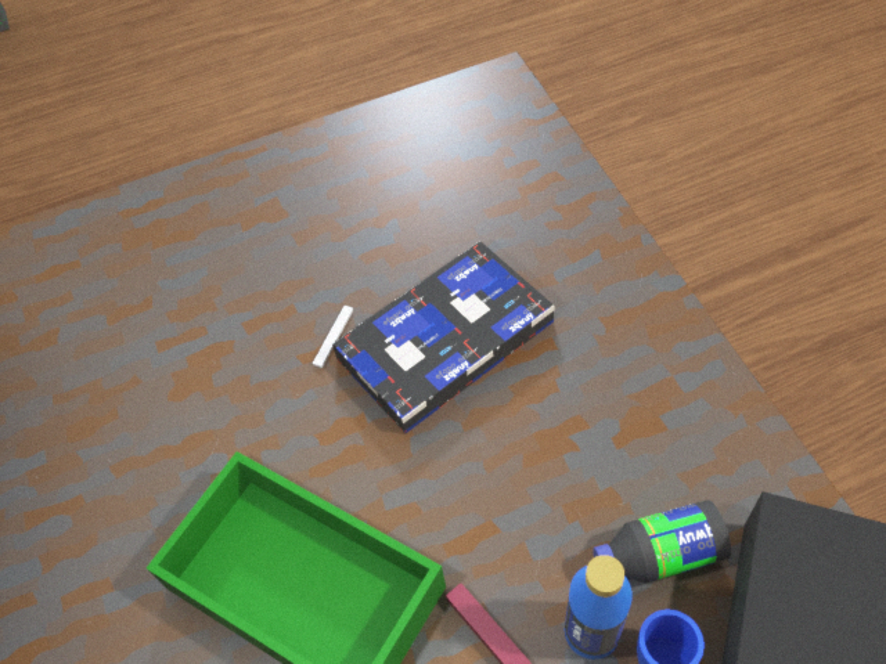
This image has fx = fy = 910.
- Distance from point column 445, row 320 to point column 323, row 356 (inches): 5.8 inches
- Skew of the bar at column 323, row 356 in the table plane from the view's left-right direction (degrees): 68 deg
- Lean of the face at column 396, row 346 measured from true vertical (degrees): 90 deg
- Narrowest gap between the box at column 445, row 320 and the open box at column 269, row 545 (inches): 4.8 inches
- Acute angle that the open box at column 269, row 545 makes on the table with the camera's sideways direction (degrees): 31 deg
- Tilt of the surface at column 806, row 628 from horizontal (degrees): 0 deg
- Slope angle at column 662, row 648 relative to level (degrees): 0 deg
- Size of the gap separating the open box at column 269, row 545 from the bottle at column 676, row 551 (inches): 5.7 inches
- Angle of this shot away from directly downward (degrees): 34 deg
